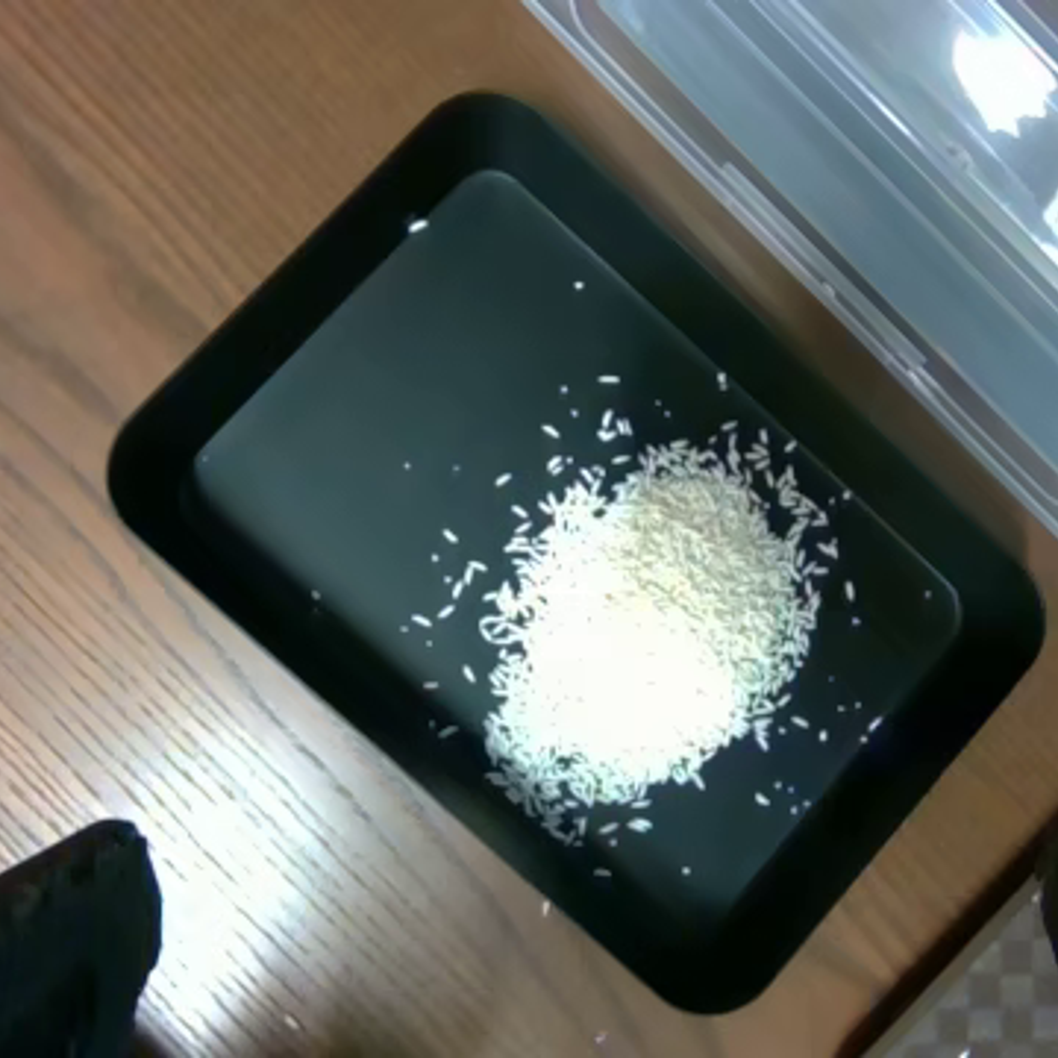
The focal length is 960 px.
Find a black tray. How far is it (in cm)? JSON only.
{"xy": [486, 289], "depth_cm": 34.8}
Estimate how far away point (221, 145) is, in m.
0.34
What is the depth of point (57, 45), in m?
0.34
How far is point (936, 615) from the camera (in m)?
0.36
